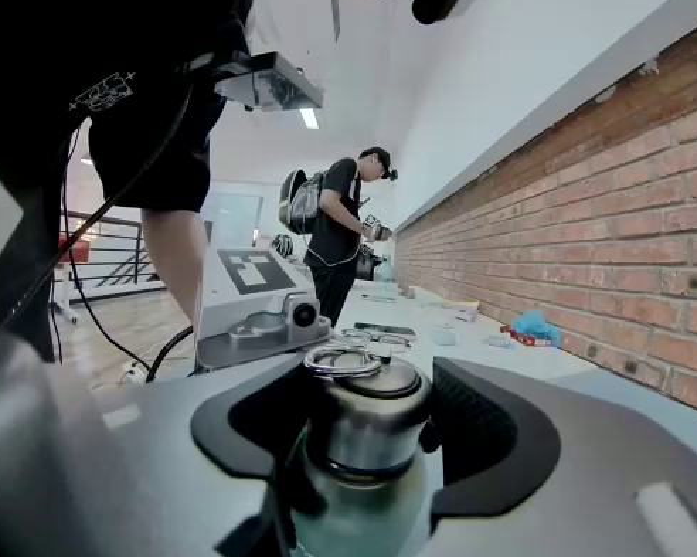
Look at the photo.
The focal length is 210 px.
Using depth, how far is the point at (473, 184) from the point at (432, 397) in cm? Straight line: 116.9 centimetres.
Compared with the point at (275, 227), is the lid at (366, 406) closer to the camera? yes
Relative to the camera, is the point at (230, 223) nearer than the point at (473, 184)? no
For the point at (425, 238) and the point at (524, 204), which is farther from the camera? The more distant is the point at (425, 238).
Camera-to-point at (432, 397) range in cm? Somewhere near 7.9 centimetres.
